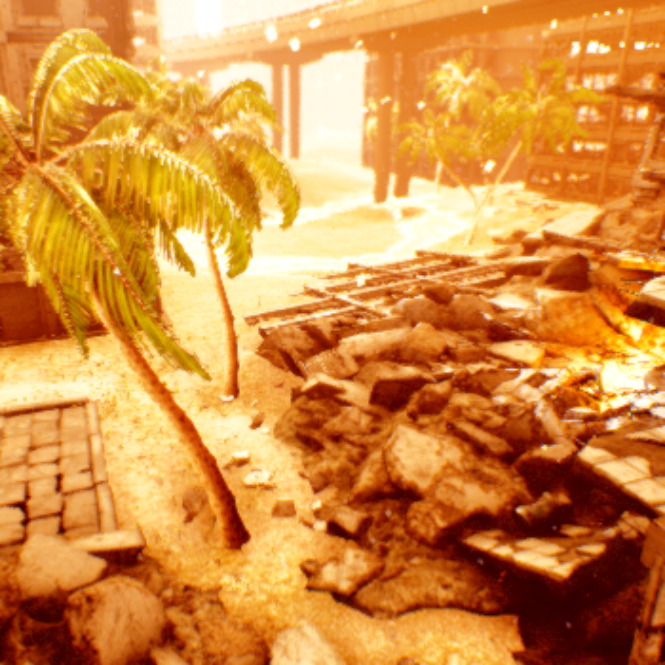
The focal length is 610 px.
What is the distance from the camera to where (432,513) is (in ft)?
44.8

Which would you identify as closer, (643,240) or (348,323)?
(348,323)

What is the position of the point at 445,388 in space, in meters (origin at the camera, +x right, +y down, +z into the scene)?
(3.12, 1.59, 17.84)

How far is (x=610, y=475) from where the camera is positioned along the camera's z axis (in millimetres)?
9841

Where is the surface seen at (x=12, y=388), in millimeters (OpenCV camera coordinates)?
(-11953, 2083, 21476)

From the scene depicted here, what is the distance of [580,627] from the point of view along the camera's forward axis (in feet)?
37.4

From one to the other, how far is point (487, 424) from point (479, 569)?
435cm

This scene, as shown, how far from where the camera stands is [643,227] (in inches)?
1287

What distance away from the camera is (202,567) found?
13.1 meters

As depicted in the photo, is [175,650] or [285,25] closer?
[175,650]

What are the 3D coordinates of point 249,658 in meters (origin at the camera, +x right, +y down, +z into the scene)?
(-1.50, 5.73, 10.68)

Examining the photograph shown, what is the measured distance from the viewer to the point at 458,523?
539 inches

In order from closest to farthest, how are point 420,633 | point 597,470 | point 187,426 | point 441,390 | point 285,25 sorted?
point 597,470
point 420,633
point 187,426
point 441,390
point 285,25

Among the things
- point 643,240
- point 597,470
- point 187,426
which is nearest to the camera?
point 597,470

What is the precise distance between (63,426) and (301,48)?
71126 mm

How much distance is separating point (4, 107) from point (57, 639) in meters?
9.22

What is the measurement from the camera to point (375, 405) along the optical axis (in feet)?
60.3

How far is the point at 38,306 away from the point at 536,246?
1038 inches

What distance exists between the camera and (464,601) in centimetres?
1239

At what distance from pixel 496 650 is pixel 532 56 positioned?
76999 mm

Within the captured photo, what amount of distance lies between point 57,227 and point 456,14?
48172mm

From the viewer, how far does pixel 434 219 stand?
6448 centimetres

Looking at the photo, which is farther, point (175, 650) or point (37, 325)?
point (37, 325)
